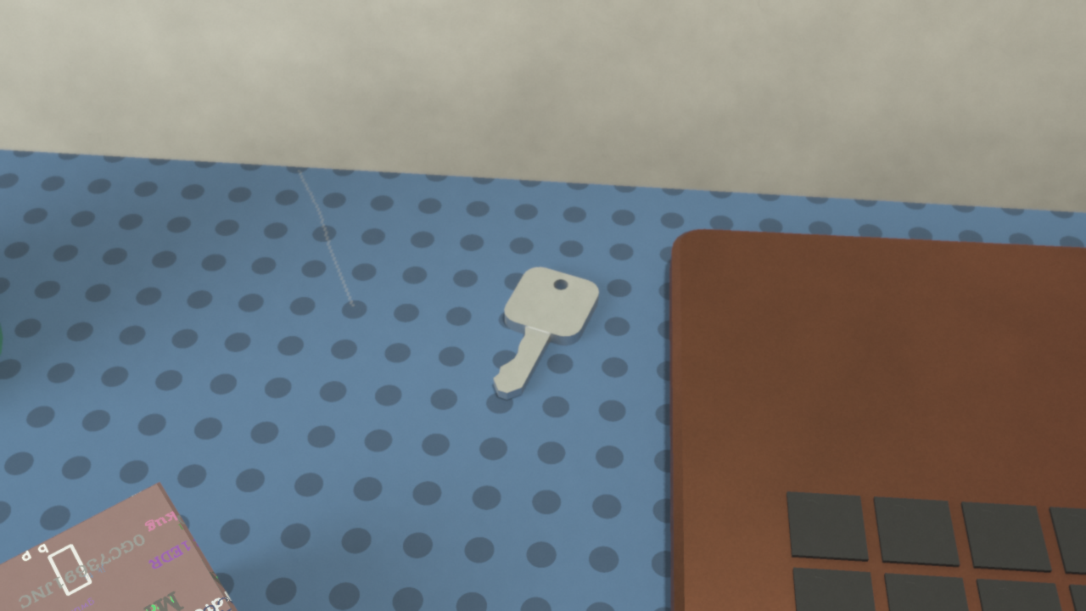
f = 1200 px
> Check whether the surface at (974, 362) lies at a greater depth than the surface at (181, 218). Answer in JSON.
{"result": false}
> Check whether the key seen at (544, 322) lies at a greater depth than the surface at (333, 166). Answer in JSON.
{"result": false}
> Check whether the surface at (537, 608) lies at a greater depth than the surface at (1002, 210). Answer in JSON.
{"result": false}
> Check whether the surface at (724, 566) lies at a greater depth than the surface at (534, 363). Answer in JSON.
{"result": false}
> Estimate, in the real 3D scene, the distance from the key seen at (544, 322) to the surface at (534, 363). (Unit: centimetres) Answer in JSON.
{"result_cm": 1.4}
> Give the 3D distance separating the surface at (537, 608) and the surface at (181, 218). (Unit: centimetres) Answer in JSON.
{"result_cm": 16.0}
